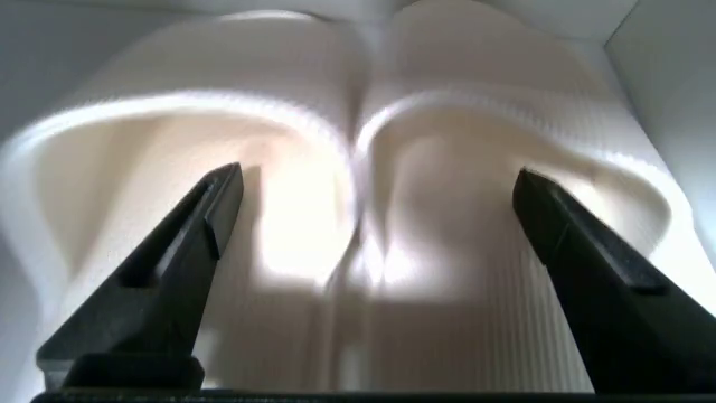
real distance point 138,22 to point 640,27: 219mm
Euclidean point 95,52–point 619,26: 230mm
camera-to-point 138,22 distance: 173mm
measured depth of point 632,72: 144mm
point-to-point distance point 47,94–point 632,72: 242mm
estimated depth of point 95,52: 164mm
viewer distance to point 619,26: 153mm
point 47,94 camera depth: 153mm
